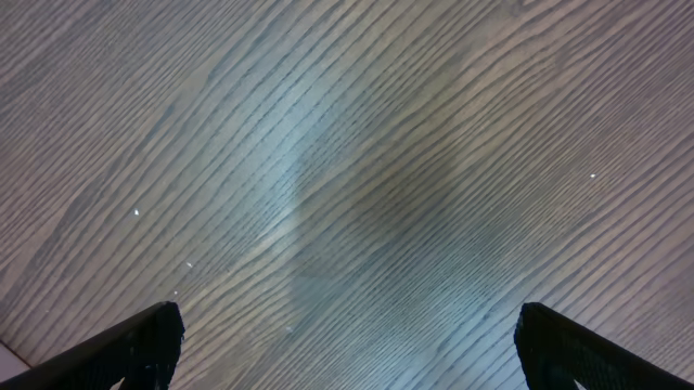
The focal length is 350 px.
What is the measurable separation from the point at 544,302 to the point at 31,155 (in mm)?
421

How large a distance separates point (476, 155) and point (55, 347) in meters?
0.374

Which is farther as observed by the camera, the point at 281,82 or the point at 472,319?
the point at 472,319

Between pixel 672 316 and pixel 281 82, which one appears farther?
pixel 672 316

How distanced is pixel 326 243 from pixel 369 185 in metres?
0.056

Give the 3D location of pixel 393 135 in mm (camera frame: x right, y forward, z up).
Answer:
(37, 267, 44)

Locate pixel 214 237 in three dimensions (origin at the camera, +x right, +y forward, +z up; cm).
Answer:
(-10.2, 27.7, -3.5)

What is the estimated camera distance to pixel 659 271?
0.281 metres

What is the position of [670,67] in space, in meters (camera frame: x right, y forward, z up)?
(0.245, 0.262, 0.095)

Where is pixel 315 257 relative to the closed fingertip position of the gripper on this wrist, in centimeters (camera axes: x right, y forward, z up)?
(-2.3, 18.4, -1.5)

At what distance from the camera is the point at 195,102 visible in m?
0.264

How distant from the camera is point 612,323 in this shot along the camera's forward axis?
286 mm

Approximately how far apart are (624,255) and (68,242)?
1.455 ft

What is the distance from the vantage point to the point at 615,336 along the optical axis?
0.943 ft

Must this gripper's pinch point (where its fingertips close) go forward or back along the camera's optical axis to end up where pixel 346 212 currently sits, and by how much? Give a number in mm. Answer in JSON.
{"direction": "forward", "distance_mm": 179}

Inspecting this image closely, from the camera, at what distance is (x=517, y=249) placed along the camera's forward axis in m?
0.278

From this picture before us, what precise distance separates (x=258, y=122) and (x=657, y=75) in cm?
30.3

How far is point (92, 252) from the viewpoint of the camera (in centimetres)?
27.8

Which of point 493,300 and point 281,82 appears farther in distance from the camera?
point 493,300

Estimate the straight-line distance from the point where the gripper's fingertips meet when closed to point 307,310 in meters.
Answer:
0.200

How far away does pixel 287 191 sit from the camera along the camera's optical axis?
0.893 ft

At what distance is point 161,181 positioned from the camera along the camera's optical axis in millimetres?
271

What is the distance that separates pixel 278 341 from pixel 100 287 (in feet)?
0.493

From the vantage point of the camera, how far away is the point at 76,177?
271mm

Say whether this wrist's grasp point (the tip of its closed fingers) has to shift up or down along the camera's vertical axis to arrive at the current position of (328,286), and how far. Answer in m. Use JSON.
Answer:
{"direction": "down", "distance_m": 0.039}
